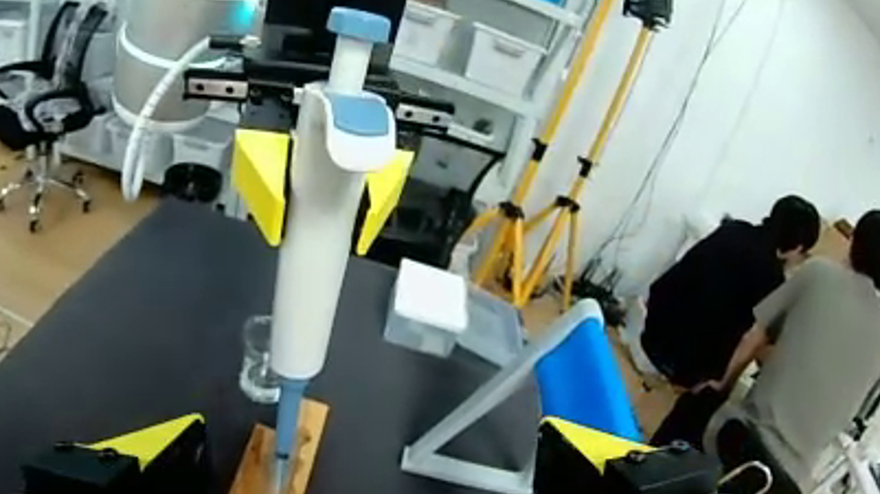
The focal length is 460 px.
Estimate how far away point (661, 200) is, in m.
2.30
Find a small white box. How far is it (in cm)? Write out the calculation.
Location: (426, 319)
Opposite edges: (393, 300), (466, 318)
Apparent size = sqrt((466 - 393)^2 + (318 - 300)^2) = 75 px
Physical size: about 10.7 cm
Depth = focal length * physical size / apparent size = 460 * 10.7 / 75 = 65.6 cm
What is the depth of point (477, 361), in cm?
67.6
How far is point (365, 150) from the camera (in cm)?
11.3
